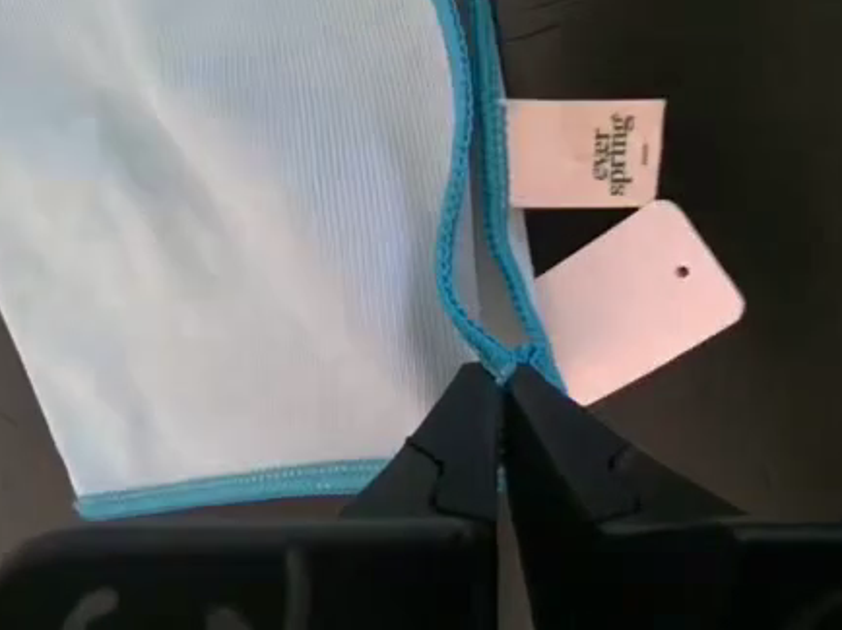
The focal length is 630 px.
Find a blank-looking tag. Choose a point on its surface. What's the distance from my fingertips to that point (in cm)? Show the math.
Where the fingertips would meet: at (500, 396), depth ≈ 11.0 cm
Blank-looking tag: at (637, 299), depth ≈ 15.1 cm
Forward = object depth − fingertip depth = 15.1 − 11.0 = 4.1 cm
Right of the fingertips ≈ 3.7 cm
Down from the fingertips ≈ -1.6 cm
Total distance = √(forward² + right² + down²) = √(4.1² + 3.7² + (-1.6)²) = 5.7 cm
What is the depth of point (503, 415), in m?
0.09
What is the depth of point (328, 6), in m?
0.15
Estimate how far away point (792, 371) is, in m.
0.15
